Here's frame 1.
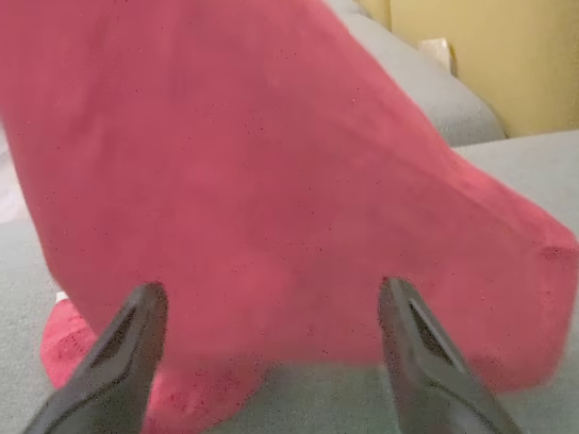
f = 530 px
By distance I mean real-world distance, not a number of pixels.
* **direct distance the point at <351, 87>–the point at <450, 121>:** 0.554 m
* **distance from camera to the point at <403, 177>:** 0.165 m
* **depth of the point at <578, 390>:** 0.209 m
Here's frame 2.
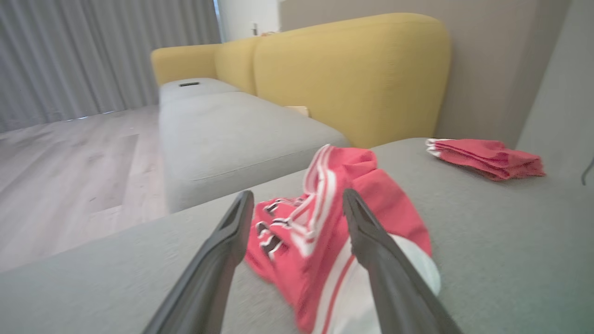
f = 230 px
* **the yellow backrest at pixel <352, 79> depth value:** 0.732 m
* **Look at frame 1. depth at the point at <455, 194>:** 0.169 m
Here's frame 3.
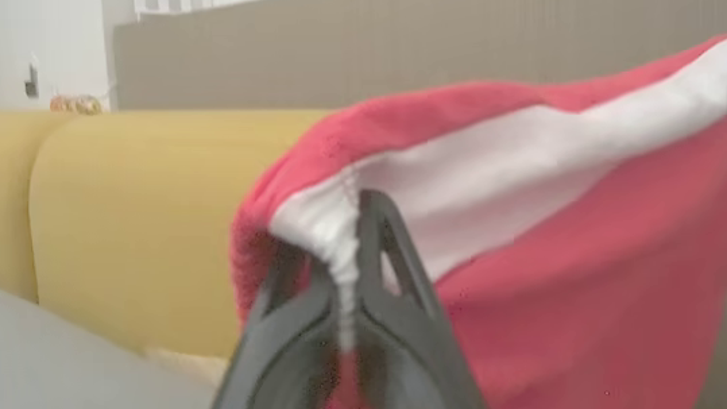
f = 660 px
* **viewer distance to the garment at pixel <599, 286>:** 0.139 m
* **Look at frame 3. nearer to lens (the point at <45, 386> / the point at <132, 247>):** the point at <45, 386>
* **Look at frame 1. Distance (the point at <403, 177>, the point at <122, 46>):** 0.090 m
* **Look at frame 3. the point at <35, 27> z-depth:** 1.941 m
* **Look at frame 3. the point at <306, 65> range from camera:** 1.172 m
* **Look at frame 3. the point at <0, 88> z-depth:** 2.218 m
